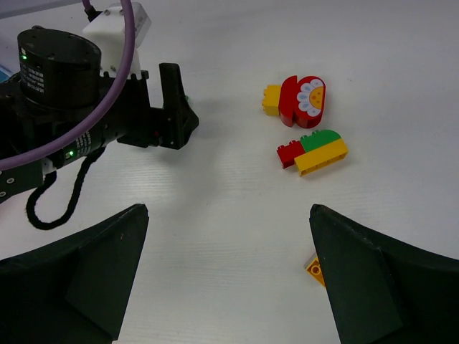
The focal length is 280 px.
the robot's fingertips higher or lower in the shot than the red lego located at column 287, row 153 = lower
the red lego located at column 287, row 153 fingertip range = 8.9 inches
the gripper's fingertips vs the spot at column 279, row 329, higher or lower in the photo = higher
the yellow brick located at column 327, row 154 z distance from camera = 13.6 inches
